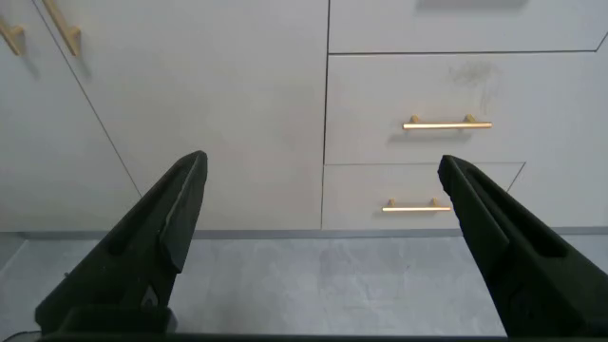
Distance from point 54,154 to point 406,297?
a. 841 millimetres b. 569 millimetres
a.

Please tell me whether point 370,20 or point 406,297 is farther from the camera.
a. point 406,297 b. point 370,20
a.

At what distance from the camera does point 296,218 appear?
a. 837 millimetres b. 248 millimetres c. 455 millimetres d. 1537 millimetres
a.

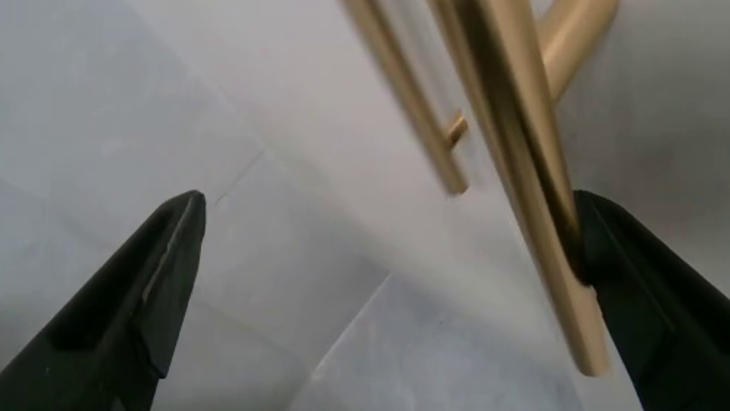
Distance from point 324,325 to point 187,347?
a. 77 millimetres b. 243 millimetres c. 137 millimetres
b.

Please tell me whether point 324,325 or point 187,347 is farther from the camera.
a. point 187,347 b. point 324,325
b.

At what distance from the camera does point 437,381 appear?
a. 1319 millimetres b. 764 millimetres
b.

